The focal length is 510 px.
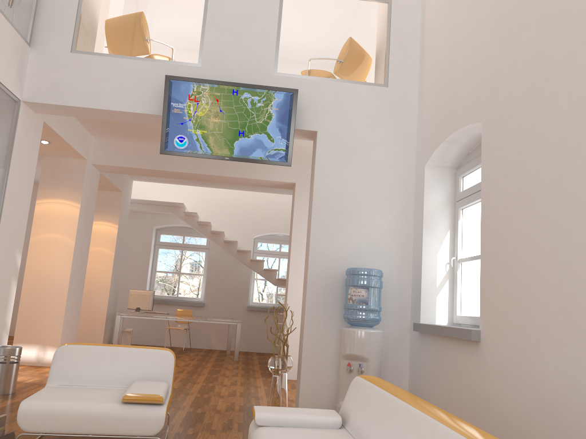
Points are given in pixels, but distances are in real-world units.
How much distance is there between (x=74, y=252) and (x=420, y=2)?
575 cm

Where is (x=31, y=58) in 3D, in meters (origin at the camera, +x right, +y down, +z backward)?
(-2.80, -1.73, -5.43)

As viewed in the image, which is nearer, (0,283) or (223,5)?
(0,283)

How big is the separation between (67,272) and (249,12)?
14.5 ft

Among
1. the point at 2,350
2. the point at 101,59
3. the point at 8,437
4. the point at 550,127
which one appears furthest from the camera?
the point at 101,59

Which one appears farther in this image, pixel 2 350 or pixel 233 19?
pixel 233 19

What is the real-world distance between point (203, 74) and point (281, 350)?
14.3 feet

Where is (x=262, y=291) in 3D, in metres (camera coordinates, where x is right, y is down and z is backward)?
(-0.81, 1.95, -13.66)

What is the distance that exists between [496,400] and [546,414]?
0.58m

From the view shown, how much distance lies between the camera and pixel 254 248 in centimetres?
1205

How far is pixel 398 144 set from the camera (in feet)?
18.5

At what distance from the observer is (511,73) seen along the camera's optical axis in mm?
3621

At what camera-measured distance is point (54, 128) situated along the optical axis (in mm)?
6247

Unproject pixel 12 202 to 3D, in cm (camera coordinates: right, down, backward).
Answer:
(-295, -18, -534)

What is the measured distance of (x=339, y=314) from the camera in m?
5.29

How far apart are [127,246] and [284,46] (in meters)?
7.25

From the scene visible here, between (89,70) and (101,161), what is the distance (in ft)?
8.30

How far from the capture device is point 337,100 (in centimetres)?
567

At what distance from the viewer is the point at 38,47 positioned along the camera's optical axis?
17.9 ft

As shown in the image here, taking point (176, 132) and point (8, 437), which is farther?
point (176, 132)

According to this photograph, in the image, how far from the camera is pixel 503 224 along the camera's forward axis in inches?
140

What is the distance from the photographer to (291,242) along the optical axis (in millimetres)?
7840

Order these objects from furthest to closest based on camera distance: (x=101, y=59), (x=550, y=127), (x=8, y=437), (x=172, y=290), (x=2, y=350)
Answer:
(x=172, y=290), (x=101, y=59), (x=2, y=350), (x=8, y=437), (x=550, y=127)
